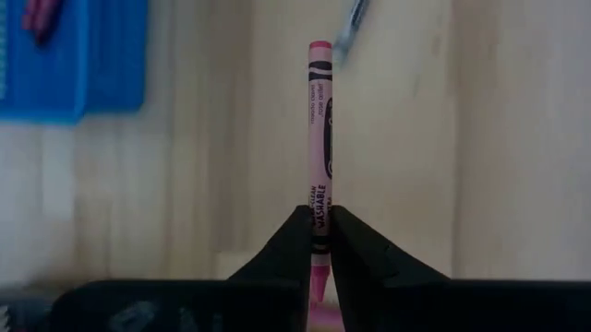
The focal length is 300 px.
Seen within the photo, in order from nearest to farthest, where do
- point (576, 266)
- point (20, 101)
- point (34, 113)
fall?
point (34, 113) → point (576, 266) → point (20, 101)

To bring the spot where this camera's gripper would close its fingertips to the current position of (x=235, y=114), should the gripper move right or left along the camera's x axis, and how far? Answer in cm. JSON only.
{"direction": "left", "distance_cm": 4.6}

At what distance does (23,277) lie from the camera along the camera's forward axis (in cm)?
19.9

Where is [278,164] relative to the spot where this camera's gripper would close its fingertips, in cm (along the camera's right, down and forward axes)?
(-2.1, -2.1, 6.3)

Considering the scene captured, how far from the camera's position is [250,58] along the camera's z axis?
0.17m

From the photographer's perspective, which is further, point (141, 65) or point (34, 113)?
point (141, 65)

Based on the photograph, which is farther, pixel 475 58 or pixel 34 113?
pixel 475 58

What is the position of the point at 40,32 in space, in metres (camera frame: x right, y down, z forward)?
(-0.157, -0.083, 0.181)

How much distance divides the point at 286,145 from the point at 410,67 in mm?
80

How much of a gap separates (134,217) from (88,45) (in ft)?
0.34

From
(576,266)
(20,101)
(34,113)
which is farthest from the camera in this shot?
(20,101)

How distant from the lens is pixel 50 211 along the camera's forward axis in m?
0.19

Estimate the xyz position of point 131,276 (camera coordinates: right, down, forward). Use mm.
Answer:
(-105, 68, 187)

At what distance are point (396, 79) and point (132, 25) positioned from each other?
14.8cm

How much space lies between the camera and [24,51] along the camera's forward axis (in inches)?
7.39

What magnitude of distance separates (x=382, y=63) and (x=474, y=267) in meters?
0.12

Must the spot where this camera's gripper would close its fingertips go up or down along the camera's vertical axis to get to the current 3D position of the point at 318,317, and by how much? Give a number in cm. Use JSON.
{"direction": "down", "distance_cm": 6.6}

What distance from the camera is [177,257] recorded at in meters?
0.18

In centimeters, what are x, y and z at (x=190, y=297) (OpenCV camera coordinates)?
(-1.2, 1.5, 3.4)

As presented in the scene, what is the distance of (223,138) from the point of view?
176 mm

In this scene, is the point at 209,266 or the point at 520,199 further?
the point at 209,266

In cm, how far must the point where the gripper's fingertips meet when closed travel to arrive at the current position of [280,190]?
6.7

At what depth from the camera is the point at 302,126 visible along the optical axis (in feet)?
0.56

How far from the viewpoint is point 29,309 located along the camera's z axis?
0.19 metres

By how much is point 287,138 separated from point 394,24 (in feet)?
0.28

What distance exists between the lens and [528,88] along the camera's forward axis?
0.504 ft
